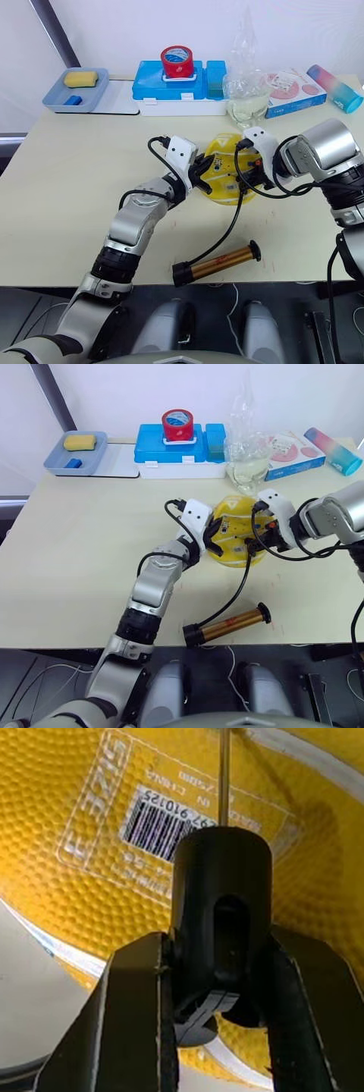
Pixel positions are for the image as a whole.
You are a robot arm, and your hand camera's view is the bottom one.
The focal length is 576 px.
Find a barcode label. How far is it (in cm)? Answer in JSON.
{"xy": [166, 813], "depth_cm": 12.9}
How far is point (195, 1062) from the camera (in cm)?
12.2
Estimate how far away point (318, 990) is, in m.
0.079
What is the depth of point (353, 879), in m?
0.101
